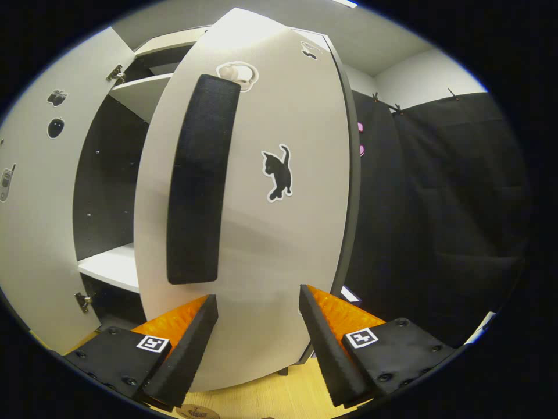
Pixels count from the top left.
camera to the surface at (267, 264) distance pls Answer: 17.1cm
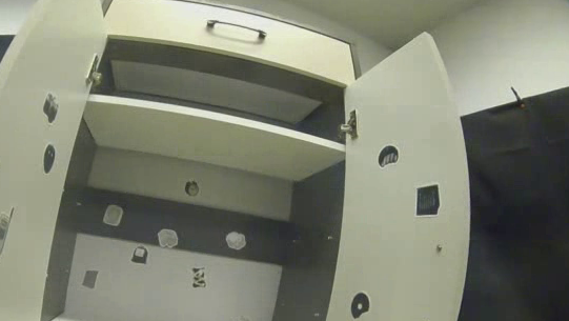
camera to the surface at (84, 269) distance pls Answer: 59.7cm
